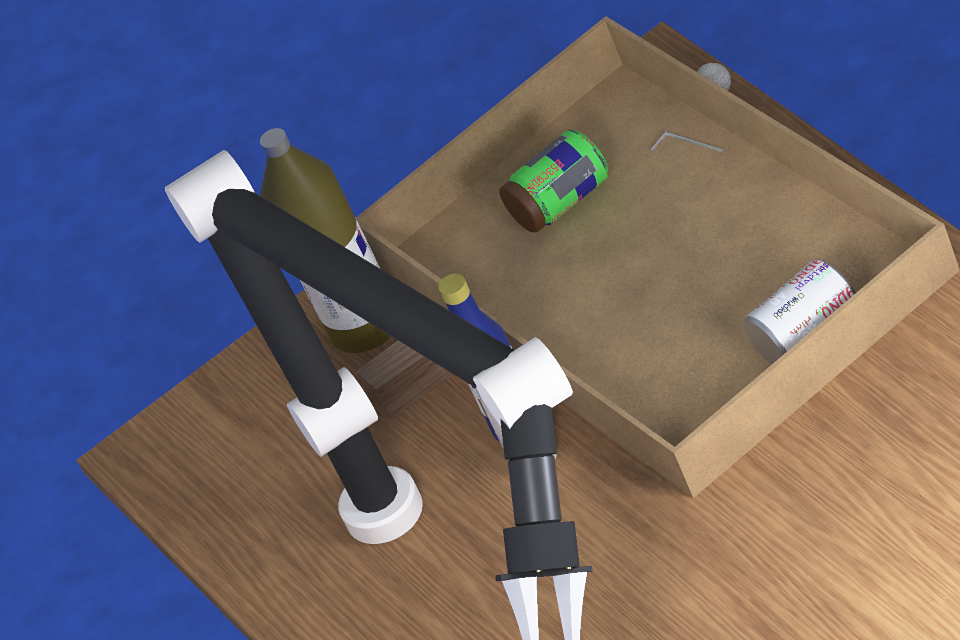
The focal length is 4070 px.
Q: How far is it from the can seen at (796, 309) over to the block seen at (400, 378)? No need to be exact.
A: 0.5m
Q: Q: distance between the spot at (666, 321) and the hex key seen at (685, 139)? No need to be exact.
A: 0.3m
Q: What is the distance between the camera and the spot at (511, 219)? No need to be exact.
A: 4.8m
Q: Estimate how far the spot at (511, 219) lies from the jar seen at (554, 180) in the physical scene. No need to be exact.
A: 0.1m
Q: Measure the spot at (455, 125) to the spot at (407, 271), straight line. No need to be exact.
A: 1.6m
